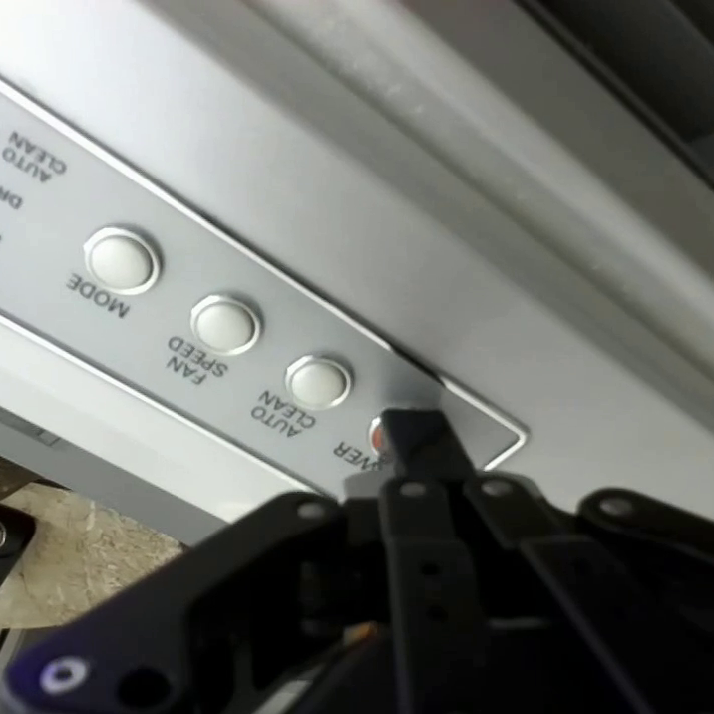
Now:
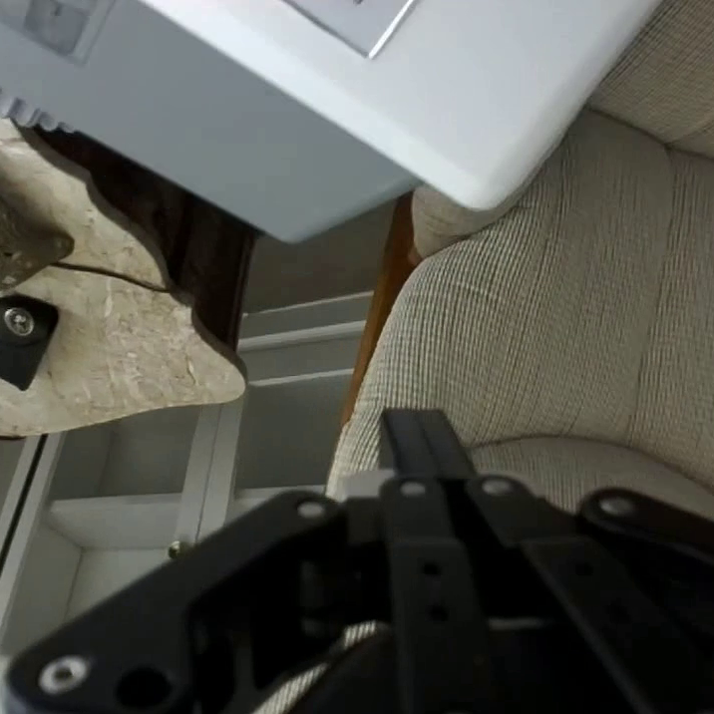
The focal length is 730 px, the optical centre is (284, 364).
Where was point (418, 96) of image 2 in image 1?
hidden
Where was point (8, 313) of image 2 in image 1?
out of view
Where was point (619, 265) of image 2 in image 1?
hidden
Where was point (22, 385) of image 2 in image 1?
out of view
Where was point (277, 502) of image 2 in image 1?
on the gripper
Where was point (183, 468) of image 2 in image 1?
hidden
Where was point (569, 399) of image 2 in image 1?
hidden
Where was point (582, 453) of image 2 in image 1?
out of view
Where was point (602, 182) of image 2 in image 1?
hidden
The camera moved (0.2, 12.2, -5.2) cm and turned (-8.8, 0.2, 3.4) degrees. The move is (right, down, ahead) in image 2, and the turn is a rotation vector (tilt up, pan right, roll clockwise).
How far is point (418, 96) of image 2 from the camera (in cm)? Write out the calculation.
Match in image 1: hidden, so can't triangulate
Estimated depth ≈ 26.7 cm
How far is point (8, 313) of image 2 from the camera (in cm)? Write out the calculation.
Match in image 1: out of view, so can't triangulate
Estimated depth ≈ 81.4 cm
